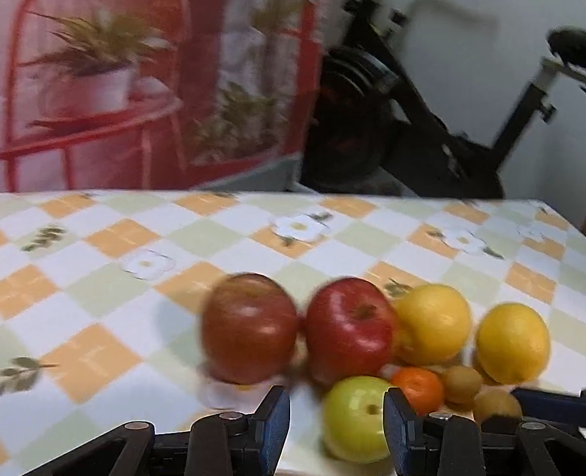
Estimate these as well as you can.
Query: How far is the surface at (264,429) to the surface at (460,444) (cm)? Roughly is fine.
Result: about 5 cm
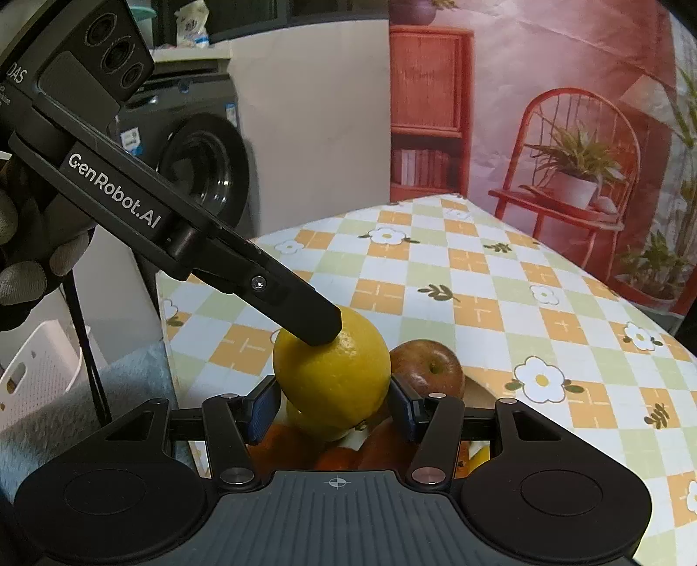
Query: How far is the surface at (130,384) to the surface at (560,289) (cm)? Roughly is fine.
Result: about 50 cm
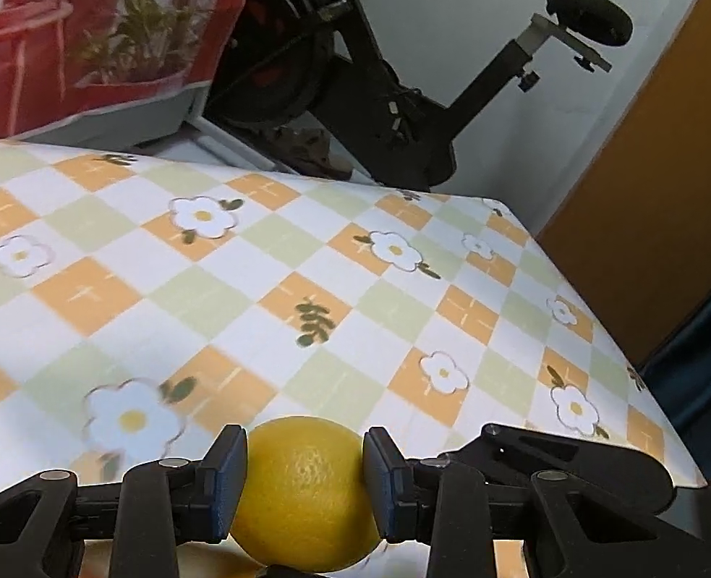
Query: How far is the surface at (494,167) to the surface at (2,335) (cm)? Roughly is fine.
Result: about 138 cm
